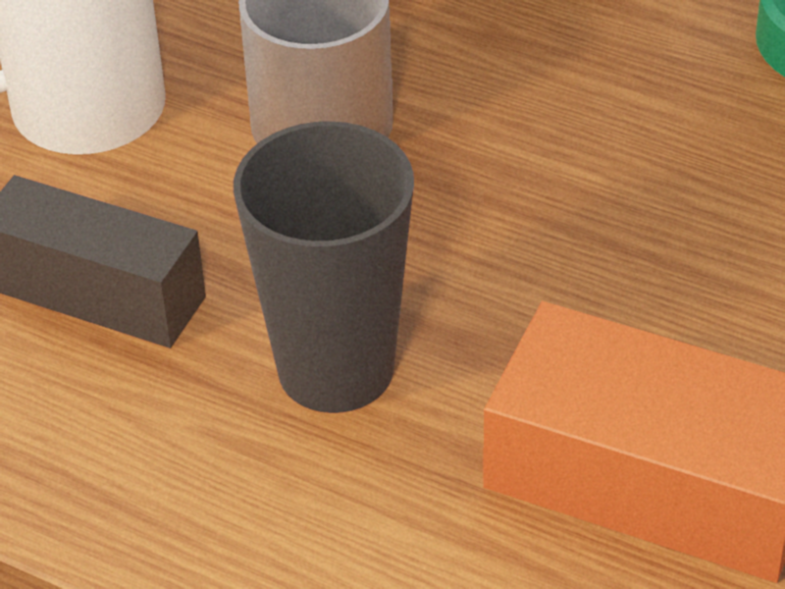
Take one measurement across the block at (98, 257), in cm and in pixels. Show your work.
True size ~ 5.4 cm
Edges: (80, 318), (114, 205)
Size in the image = sqrt((114 - 80)**2 + (318 - 205)**2) = 118 px
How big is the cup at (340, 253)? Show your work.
True size ~ 12.8 cm
Edges: (308, 123), (376, 399)
Size in the image = sqrt((376 - 308)**2 + (399 - 123)**2) = 284 px
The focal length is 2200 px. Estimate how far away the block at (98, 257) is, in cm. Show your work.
Distance from the camera = focal length * true size / size in the image = 2200 * 5.4 / 118 = 100.7 cm
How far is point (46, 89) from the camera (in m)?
1.048
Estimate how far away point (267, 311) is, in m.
0.923
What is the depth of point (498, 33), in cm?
113.1
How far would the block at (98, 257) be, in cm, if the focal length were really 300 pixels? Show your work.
Distance from the camera = focal length * true size / size in the image = 300 * 5.4 / 118 = 13.7 cm
